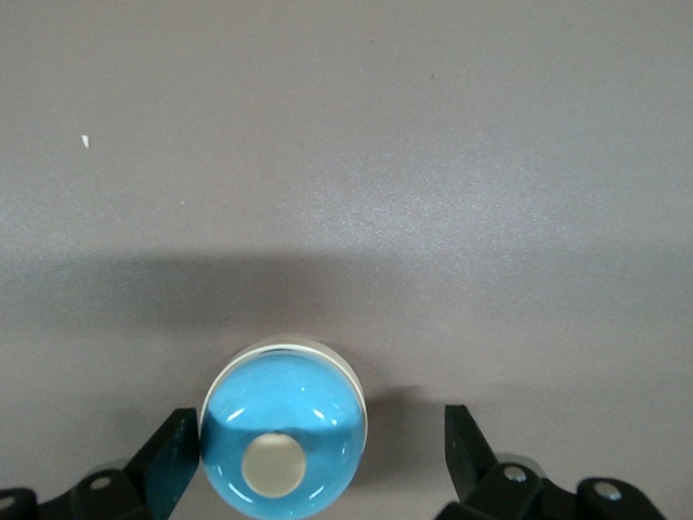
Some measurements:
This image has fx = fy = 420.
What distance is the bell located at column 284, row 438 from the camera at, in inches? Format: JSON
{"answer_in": 5.1}
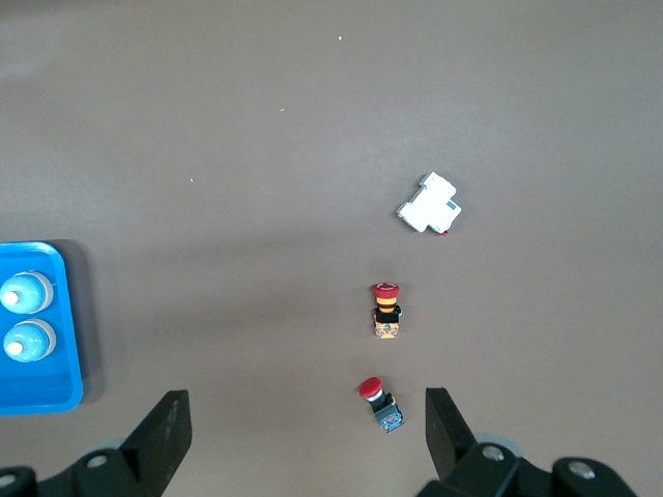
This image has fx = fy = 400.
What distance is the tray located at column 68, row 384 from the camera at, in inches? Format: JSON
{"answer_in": 24.8}
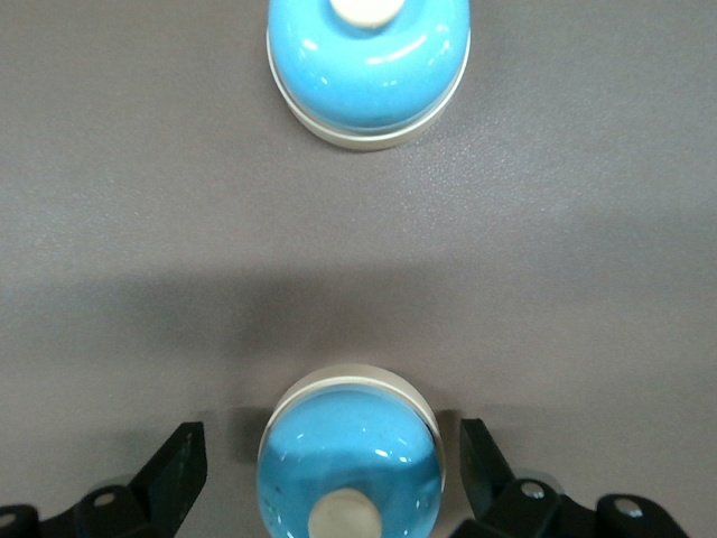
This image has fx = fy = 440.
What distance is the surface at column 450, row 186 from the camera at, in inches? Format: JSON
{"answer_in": 5.8}
